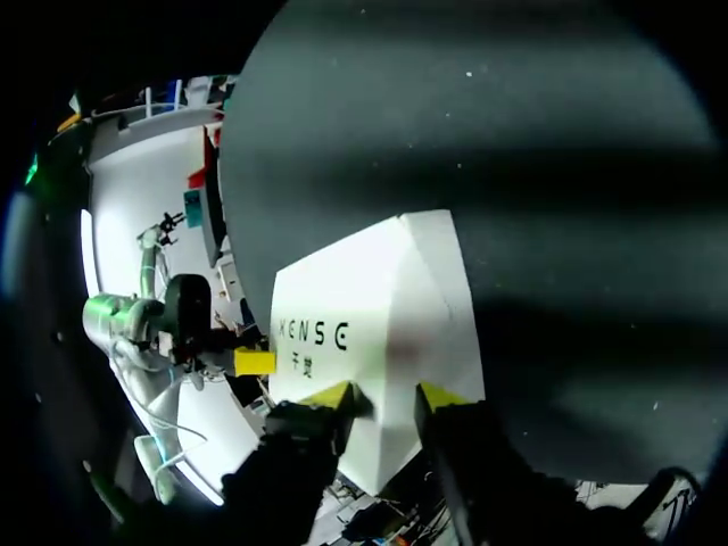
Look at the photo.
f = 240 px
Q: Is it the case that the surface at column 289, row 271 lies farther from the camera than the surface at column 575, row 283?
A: Yes
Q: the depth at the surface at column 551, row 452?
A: About 11.7 centimetres.
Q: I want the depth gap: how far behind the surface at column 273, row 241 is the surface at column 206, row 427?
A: It's 170.9 centimetres deeper.
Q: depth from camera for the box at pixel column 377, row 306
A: Roughly 10.4 centimetres from the viewpoint.
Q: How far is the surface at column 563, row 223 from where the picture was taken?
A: I'd say 8.6 centimetres.
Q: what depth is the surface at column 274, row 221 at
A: Estimated at 31.7 centimetres.
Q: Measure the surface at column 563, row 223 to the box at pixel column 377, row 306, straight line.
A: Somewhere around 9.9 centimetres.
